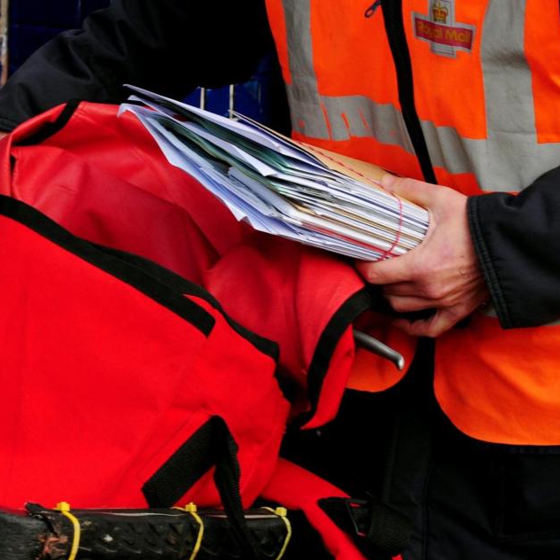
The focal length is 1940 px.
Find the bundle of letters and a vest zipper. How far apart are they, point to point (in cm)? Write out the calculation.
Bundle of letters: pixel (283, 180), depth ≈ 135.2 cm
Vest zipper: pixel (402, 62), depth ≈ 147.3 cm
Gap in the image plane ≈ 13.2 cm
Depth gap = 147.3 − 135.2 = 12.1 cm
Straight-line distance = √(gap in the image plane² + depth gap²) = √(13.2² + 12.1²) = 17.9 cm
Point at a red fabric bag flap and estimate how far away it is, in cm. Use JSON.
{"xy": [183, 238], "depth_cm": 147.6}
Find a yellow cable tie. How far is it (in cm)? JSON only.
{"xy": [73, 540], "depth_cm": 121.1}
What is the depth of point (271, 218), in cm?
135.9
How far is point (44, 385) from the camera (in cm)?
126.7
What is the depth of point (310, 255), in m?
1.387
